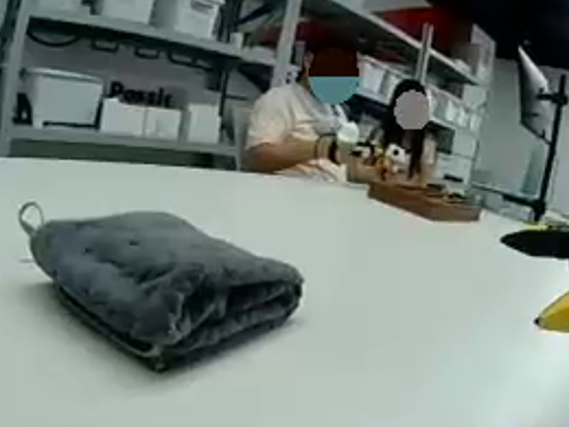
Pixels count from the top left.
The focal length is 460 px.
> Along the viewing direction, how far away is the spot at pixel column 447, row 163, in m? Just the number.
4.82
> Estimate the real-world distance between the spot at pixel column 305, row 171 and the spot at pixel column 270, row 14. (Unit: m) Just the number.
2.05
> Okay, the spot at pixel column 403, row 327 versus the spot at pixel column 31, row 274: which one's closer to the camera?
spot at pixel column 31, row 274
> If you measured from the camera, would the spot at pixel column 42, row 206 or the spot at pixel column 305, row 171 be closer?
spot at pixel column 42, row 206
